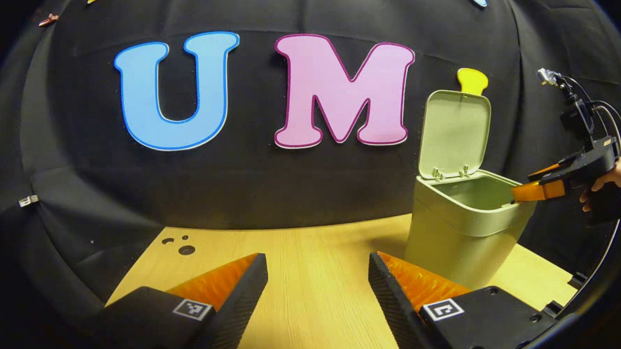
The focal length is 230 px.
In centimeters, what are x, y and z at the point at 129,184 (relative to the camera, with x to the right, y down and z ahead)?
(-51.5, 4.7, 48.4)

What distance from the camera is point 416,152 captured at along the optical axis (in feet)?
2.009

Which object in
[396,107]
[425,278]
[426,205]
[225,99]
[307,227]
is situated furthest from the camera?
[307,227]

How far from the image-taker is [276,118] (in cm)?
49.4

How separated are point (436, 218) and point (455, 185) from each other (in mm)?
153

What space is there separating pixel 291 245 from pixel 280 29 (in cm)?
64.4

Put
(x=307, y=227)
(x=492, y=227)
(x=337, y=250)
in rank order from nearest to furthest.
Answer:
(x=492, y=227), (x=337, y=250), (x=307, y=227)

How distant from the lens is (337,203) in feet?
2.146

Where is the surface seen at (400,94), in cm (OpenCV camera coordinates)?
(23.6, -23.5, 51.4)

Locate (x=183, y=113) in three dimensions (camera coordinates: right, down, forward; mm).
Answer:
(-289, -150, 430)

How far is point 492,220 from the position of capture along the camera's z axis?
0.763 feet

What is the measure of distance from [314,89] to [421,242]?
44.1 centimetres

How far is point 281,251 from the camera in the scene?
0.599 meters

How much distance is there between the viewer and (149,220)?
594 mm

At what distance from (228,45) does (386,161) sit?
0.528m

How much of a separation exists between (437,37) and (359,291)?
2.599 ft

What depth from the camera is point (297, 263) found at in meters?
0.547

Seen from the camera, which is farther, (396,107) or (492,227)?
(396,107)

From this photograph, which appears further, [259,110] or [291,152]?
[291,152]

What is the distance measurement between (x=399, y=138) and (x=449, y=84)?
0.848 ft

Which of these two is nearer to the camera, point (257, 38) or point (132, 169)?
point (257, 38)

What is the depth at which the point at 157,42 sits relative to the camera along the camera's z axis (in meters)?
0.335

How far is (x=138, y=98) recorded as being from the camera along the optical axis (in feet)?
1.246
